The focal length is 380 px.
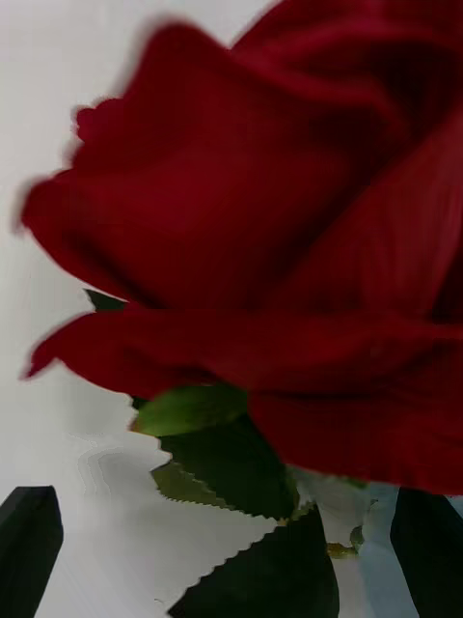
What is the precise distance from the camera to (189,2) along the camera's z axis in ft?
0.432
